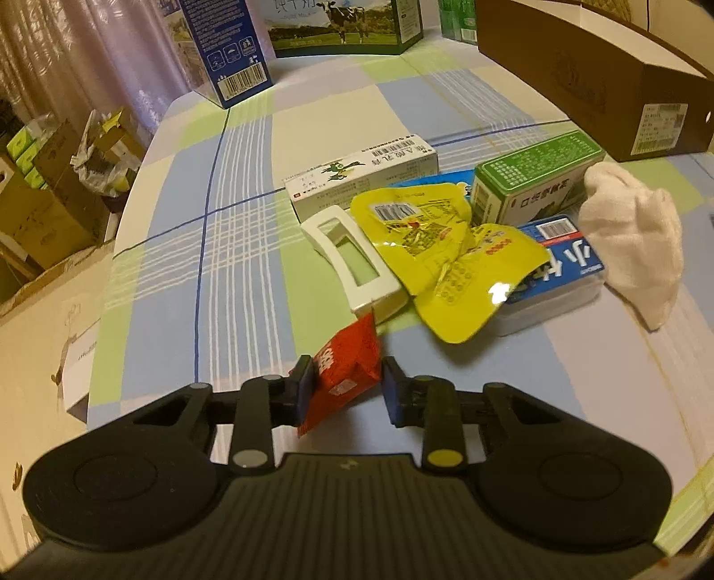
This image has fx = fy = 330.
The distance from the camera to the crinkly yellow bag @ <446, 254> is 0.161 metres.
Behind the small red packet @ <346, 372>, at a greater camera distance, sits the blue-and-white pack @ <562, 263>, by 0.023 metres.
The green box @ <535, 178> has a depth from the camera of 0.162 metres.
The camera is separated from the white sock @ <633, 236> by 0.137 metres.
